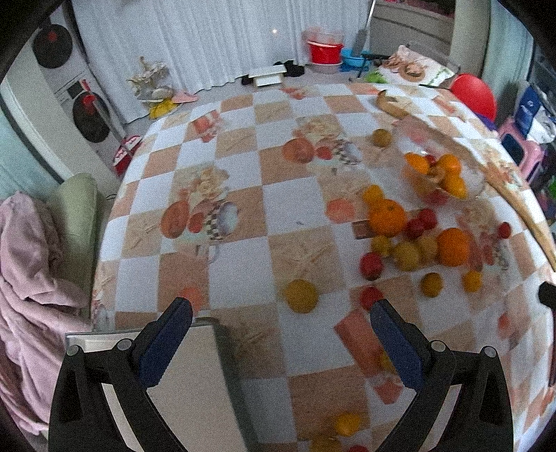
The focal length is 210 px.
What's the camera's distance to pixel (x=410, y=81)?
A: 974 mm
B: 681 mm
B
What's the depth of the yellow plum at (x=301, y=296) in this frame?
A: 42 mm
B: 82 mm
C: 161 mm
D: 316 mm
C
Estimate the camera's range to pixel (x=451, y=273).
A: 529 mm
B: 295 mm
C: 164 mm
C
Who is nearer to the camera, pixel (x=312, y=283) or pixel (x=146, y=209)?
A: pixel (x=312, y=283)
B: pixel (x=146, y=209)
A
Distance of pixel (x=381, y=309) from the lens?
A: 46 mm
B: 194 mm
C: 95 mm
C
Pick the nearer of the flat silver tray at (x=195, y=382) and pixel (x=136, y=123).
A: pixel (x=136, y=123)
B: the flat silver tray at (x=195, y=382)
B
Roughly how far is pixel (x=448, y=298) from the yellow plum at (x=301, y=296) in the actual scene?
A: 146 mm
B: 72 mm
A
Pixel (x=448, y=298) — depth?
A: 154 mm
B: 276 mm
A
